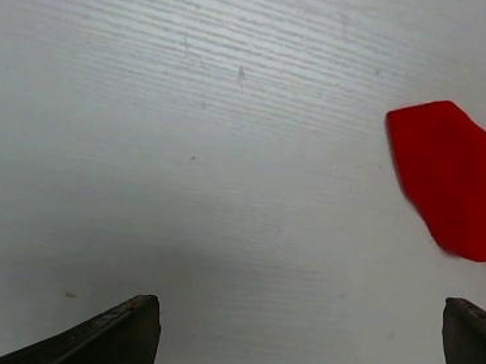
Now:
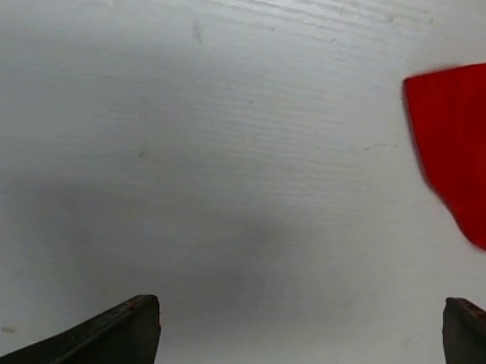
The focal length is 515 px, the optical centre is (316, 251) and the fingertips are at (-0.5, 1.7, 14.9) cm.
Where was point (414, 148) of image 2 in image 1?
[395, 166]
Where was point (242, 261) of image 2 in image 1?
[245, 263]
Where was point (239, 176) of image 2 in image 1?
[256, 185]
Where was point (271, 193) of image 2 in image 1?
[282, 199]
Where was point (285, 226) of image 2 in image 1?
[292, 226]
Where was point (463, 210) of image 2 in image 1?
[432, 217]
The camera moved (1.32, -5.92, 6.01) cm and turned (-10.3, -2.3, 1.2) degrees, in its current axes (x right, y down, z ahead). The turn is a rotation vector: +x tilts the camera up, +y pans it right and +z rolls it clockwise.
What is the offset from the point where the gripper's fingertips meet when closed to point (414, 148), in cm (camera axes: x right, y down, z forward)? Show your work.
In image 1: (395, 166)
Lens distortion: small
Without the rotation = (395, 166) rotated by (10.3, 2.3, -1.2) degrees = (418, 64)
Shift in y = 64 − 148 = -84 px
Pixels from centre = 64 − 251 = -187 px
Depth = (focal length × move down − pixels from centre × move ahead) / shift = (515 × (-5.92) − (-187) × 6.01) / (-84) = (-3048.8 − (-1123.87)) / (-84) = -1924.93 / (-84) = 22.9 cm
Right of the camera = (x − centre x) × depth / focal length = (414 − 316) × 22.9 / 515 = 4.4 cm
Down from the camera = (y − centre y) × depth / focal length = (148 − 251) × 22.9 / 515 = -4.6 cm
From the fingertips = (right, down, depth) − fingertips = (4.4, -4.6, 22.9) − (-0.5, 1.7, 14.9) = (4.9, -6.3, 8.0) cm
Between the fingers? no
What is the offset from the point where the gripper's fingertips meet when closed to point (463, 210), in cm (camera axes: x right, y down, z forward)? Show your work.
In image 1: (432, 217)
Lens distortion: small
Without the rotation = (432, 217) rotated by (10.3, 2.3, -1.2) degrees = (456, 118)
Shift in y = 118 − 210 = -92 px
Pixels from centre = 118 − 251 = -133 px
Depth = (focal length × move down − pixels from centre × move ahead) / shift = (515 × (-5.92) − (-133) × 6.01) / (-92) = (-3048.8 − (-799.33)) / (-92) = -2249.47 / (-92) = 24.5 cm
Right of the camera = (x − centre x) × depth / focal length = (463 − 316) × 24.5 / 515 = 7.0 cm
Down from the camera = (y − centre y) × depth / focal length = (210 − 251) × 24.5 / 515 = -2.0 cm
From the fingertips = (right, down, depth) − fingertips = (7.0, -2.0, 24.5) − (-0.5, 1.7, 14.9) = (7.5, -3.7, 9.6) cm
Between the fingers? no
